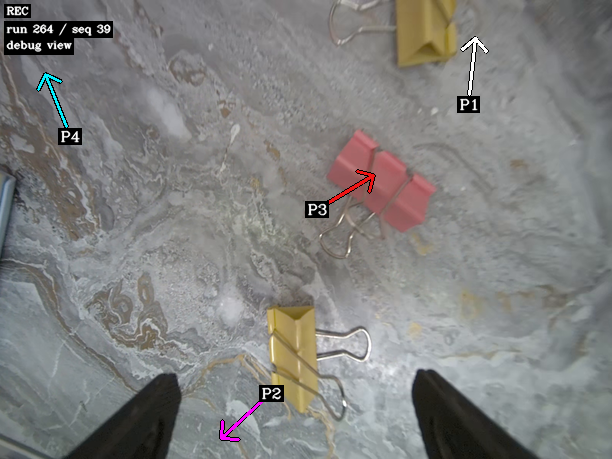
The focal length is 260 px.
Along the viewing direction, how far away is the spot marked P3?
12.6 cm
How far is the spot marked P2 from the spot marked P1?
26.1 cm
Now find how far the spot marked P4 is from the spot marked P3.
19.4 cm
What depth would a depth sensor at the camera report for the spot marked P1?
13.5 cm
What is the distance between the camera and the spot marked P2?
16.4 cm
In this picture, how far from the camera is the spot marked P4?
14.5 cm
